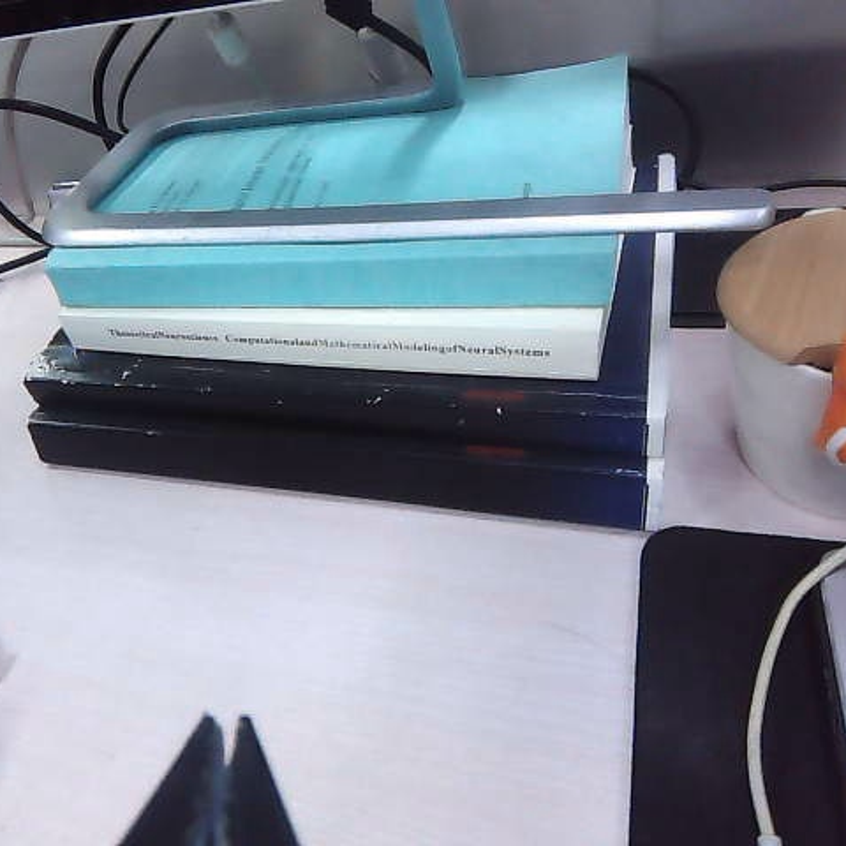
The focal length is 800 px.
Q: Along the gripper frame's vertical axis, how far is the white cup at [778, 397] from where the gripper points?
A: 5.5 cm down
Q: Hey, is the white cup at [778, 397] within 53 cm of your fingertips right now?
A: yes
